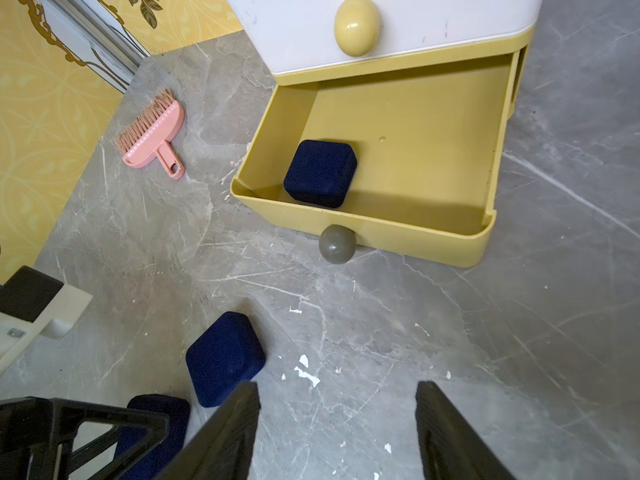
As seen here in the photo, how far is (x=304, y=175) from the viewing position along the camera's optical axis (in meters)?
0.251

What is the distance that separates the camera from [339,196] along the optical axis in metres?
0.238

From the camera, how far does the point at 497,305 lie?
17.8 centimetres

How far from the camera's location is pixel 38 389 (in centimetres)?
33.9

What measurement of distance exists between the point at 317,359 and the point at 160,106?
46.4 cm

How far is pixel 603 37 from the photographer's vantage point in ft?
0.694

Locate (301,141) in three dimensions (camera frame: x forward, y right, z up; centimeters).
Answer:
(29.5, -1.9, 10.0)

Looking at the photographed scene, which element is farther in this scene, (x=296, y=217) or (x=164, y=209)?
(x=164, y=209)

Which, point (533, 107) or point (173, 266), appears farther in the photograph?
point (173, 266)

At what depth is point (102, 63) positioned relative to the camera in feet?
1.911

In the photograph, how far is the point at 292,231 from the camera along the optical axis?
27.0cm

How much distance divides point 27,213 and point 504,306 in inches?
28.35

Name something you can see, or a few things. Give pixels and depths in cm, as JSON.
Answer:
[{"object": "olive drawer", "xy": [418, 125], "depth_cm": 24.8}]

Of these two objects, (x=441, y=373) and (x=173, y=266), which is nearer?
(x=441, y=373)

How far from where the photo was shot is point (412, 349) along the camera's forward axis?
190 millimetres

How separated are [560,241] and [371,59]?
0.583 ft

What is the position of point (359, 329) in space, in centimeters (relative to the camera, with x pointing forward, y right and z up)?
(20.9, 3.1, -6.5)

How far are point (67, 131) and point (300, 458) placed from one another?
2.218ft
